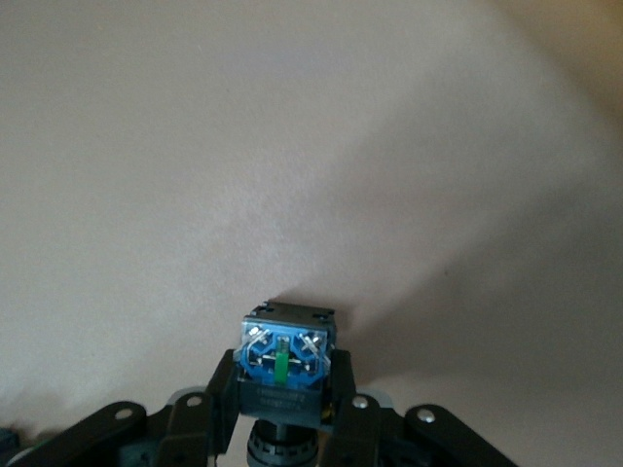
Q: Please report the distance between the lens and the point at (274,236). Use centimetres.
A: 17.0cm
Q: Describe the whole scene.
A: Black gripper fingers with visible screws come in from the bottom edge and close around a small blue and black component that has a green strip. Behind them is a plain greyish surface, with soft shadows falling to the right and a brownish area in the top right corner.
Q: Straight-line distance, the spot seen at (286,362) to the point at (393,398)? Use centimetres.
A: 6.0cm
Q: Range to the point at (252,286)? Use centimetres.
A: 17.4cm
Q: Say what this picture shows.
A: A black gripper holds a small blue and black component with a green strip above a plain, pale surface.
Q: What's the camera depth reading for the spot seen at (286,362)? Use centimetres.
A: 13.6cm
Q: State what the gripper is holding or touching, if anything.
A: The gripper is holding a small black and blue block-shaped component with a clear section and a green strip on its side.
